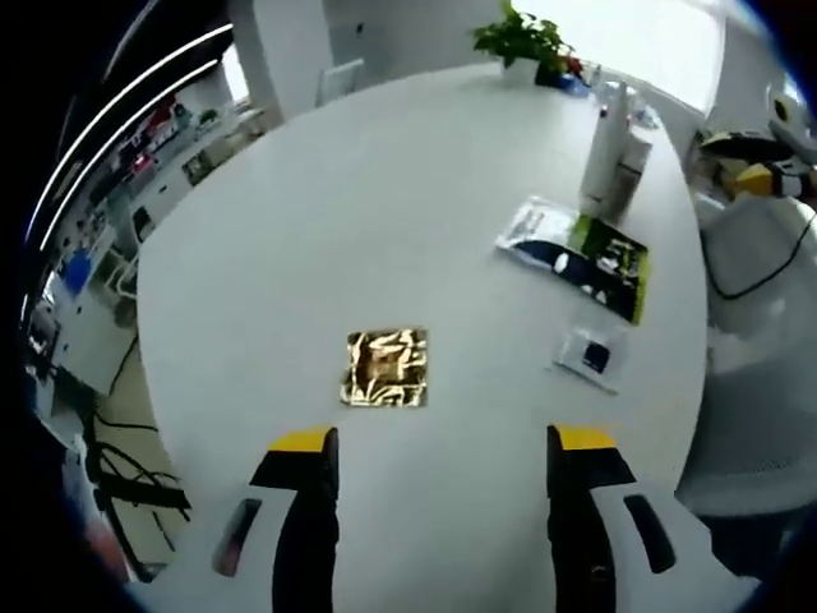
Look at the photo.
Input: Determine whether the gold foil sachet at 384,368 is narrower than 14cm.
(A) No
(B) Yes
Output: B
